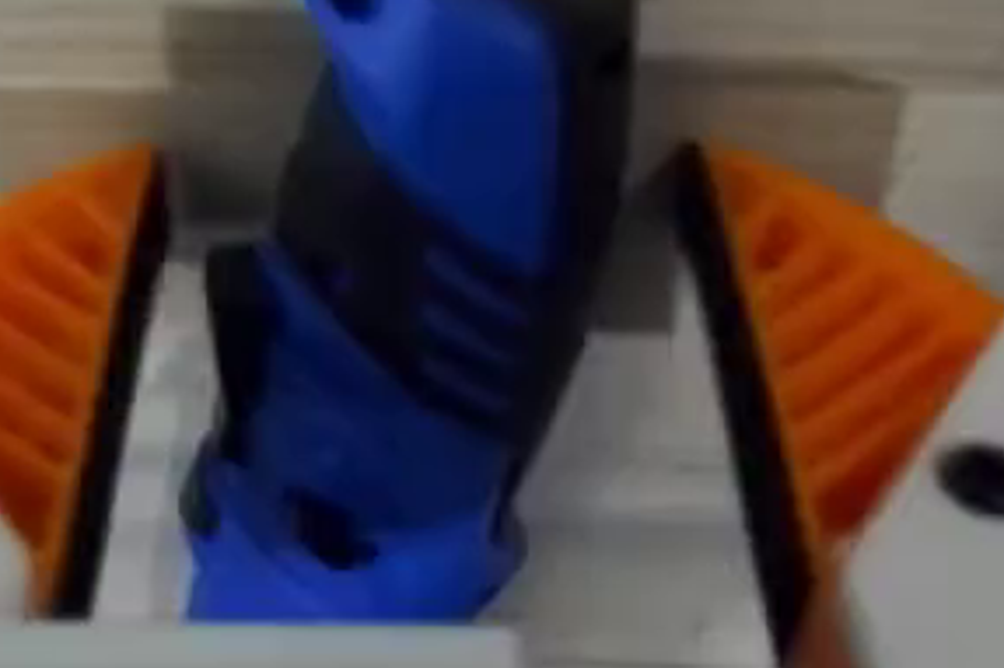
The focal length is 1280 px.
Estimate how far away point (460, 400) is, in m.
0.176
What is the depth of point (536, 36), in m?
0.139
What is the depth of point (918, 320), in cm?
13.9
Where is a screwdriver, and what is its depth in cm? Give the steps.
Location: (407, 292)
Edge pixels: (270, 219), (597, 279)
Span in pixels = sqrt((597 - 270)^2 + (279 - 219)^2) = 332 px
Real span ≈ 4.4 cm
Distance from the camera = focal length * real span / span in pixels = 1280 * 4.4 / 332 = 17.0 cm
